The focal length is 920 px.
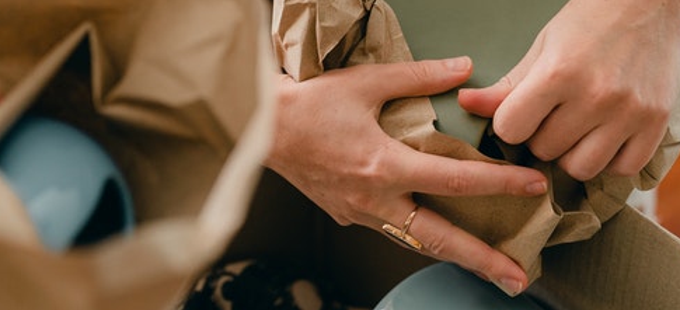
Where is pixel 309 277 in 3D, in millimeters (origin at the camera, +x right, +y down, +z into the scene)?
(-30, 117, 882)

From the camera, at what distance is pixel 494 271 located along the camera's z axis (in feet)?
1.91

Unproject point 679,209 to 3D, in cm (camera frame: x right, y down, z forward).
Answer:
(54, 9, 148)

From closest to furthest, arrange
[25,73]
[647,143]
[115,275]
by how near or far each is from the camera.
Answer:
1. [115,275]
2. [25,73]
3. [647,143]

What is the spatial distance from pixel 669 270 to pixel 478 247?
13 centimetres

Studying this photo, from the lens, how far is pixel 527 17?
61cm

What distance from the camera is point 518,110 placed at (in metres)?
0.54

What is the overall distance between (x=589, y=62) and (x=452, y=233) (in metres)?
0.13

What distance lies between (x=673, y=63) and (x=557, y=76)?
0.28ft

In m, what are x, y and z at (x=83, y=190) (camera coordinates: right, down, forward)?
(-0.10, 0.01, 0.34)

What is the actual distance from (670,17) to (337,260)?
0.43 meters

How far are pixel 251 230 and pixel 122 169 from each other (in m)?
0.50

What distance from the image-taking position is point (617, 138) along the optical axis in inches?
22.0

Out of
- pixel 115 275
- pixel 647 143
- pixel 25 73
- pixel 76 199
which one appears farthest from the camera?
pixel 647 143

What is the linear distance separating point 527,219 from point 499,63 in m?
0.10

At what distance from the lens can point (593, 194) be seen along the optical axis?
1.99 ft

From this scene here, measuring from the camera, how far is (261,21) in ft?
1.09

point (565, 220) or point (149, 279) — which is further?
point (565, 220)

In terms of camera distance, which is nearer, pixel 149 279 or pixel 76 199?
pixel 149 279

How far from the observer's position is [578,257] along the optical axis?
2.18 ft

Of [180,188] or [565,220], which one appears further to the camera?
[565,220]

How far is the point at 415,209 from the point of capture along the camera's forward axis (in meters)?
0.60

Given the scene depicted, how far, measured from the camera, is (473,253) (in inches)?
22.9
